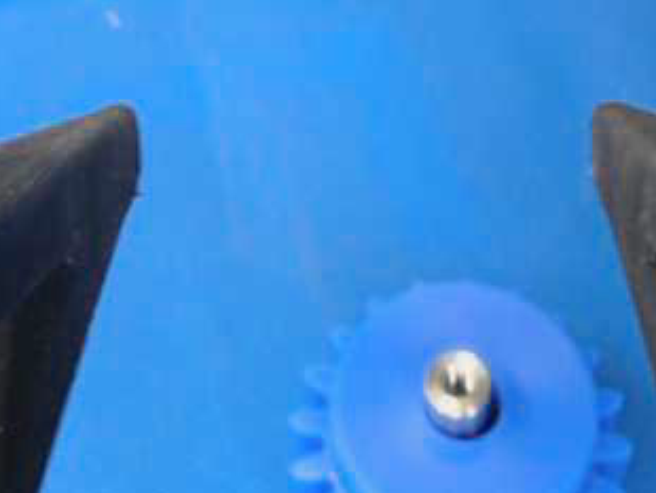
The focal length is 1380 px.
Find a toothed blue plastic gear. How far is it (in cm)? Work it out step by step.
Position in the image: (381, 472)
Endpoints: (298, 409), (620, 405)
Size in the image = sqrt((620 - 298)^2 + (409 - 405)^2) = 322 px
Actual size ≈ 6.0 cm
Distance from the camera = focal length * actual size / size in the image = 1380 * 6.0 / 322 = 25.7 cm
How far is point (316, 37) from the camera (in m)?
0.351
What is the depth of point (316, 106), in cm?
33.8
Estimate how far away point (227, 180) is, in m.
0.326
